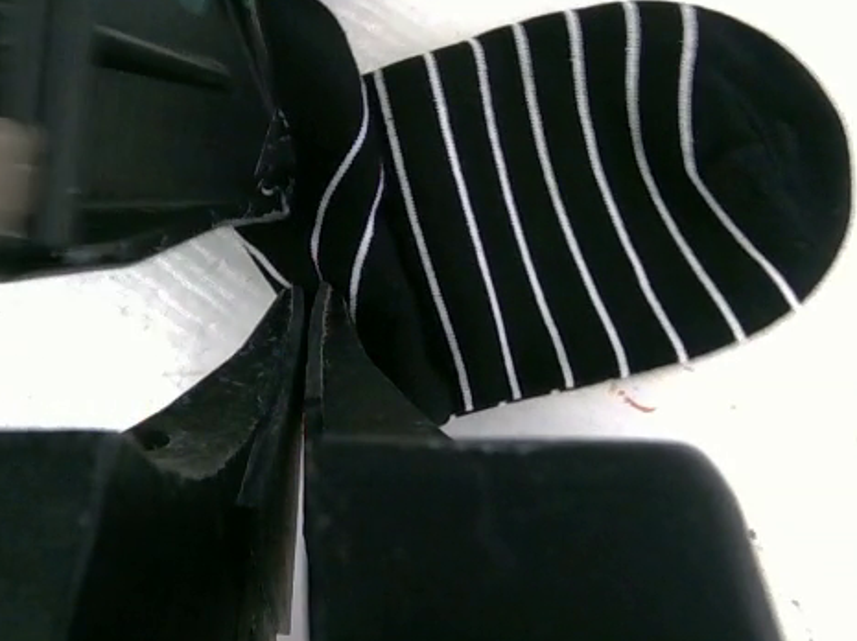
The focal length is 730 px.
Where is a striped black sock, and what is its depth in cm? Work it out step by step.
Position in the image: (570, 199)
Edge pixels: (538, 392), (558, 14)
Apparent span = √((558 - 538)² + (392 - 14)²) = 379 px
Physical span ≈ 8.3 cm
Depth = focal length · physical span / apparent span = 730 · 8.3 / 379 = 16.0 cm
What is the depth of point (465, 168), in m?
0.16
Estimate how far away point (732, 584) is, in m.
0.03
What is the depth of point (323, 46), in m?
0.15
